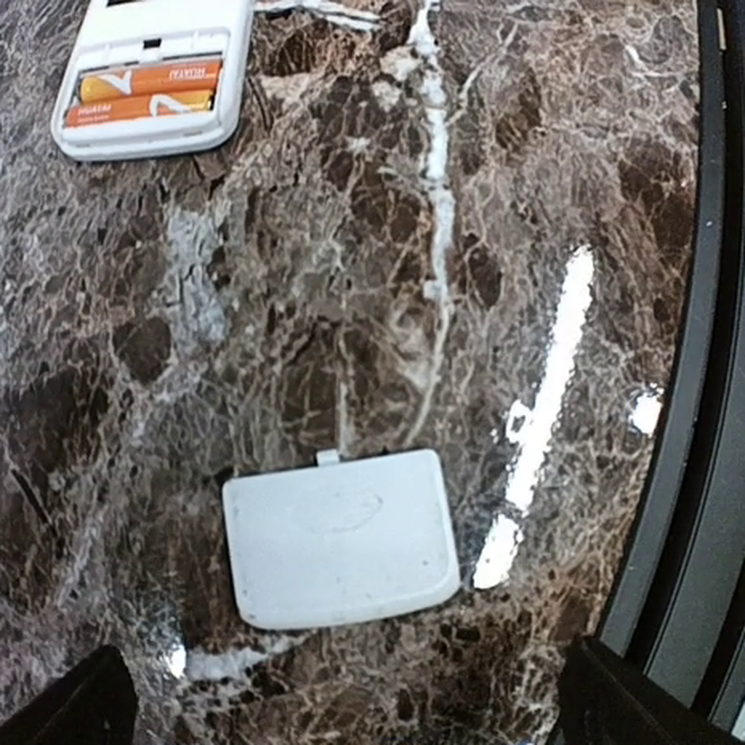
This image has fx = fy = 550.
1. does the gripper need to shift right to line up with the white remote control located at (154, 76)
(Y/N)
N
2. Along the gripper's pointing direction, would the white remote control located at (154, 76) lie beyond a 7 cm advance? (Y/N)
Y
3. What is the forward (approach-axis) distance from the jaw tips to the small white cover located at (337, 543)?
2.9 cm
